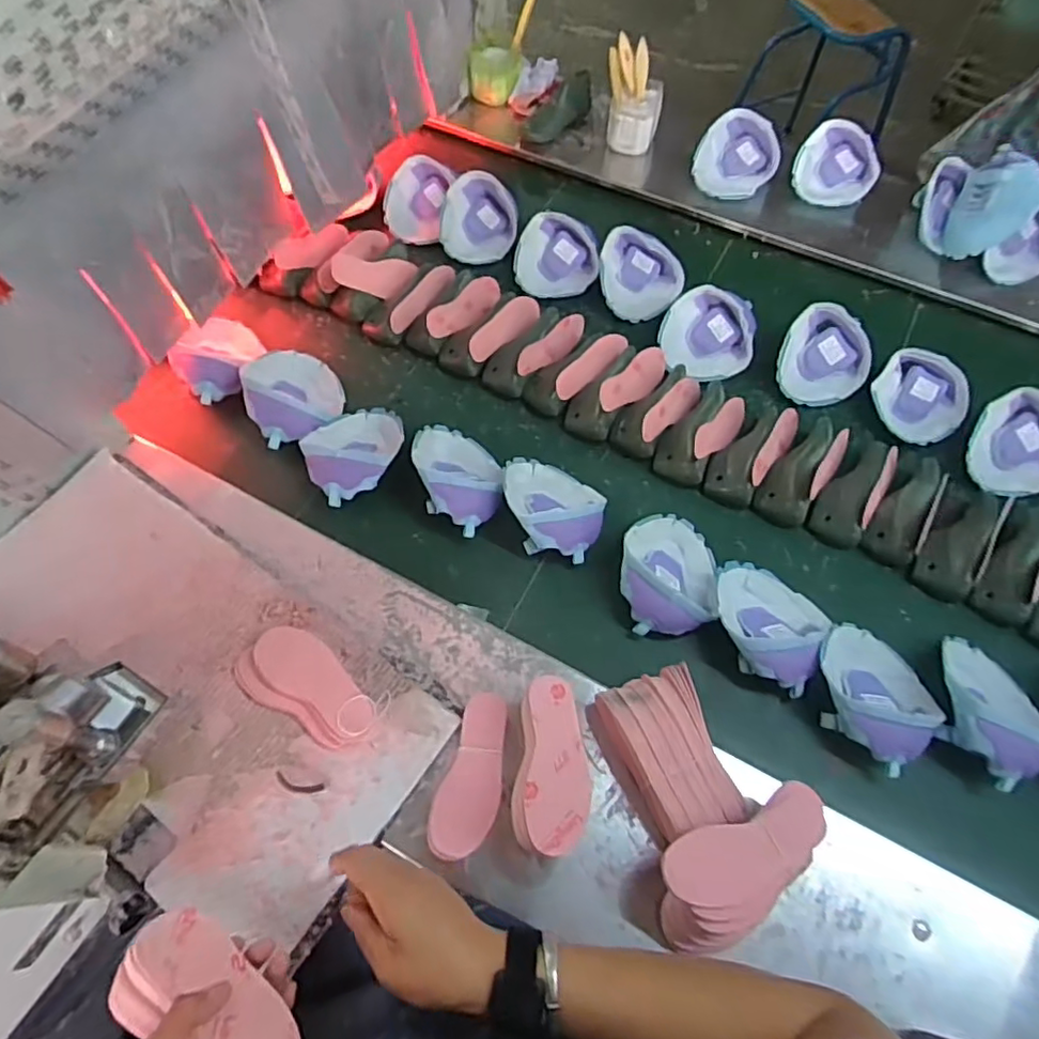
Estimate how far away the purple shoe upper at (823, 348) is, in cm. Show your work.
Edges: (823, 302), (823, 406)
Physical size ~ 14.5 cm
Size in pixels = 406 - 302 = 104 px
Focal length ~ 630 px
Distance = focal length * physical size / size in pixels = 630 * 14.5 / 104 = 87.8 cm
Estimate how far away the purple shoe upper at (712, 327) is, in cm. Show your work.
Edges: (658, 333), (755, 333)
Physical size ~ 14.0 cm
Size in pixels = 755 - 658 = 97 px
Distance = focal length * physical size / size in pixels = 630 * 14.0 / 97 = 90.9 cm
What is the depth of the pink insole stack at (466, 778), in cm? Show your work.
Edges: (503, 699), (445, 861)
Physical size ~ 17.1 cm
Size in pixels = sqrt((503 - 445)**2 + (861 - 699)**2) = 172 px
Distance = focal length * physical size / size in pixels = 630 * 17.1 / 172 = 62.6 cm
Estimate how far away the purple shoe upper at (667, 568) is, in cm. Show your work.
Edges: (668, 514), (667, 636)
Physical size ~ 14.2 cm
Size in pixels = sqrt((668 - 667)**2 + (636 - 514)**2) = 122 px
Distance = focal length * physical size / size in pixels = 630 * 14.2 / 122 = 73.3 cm
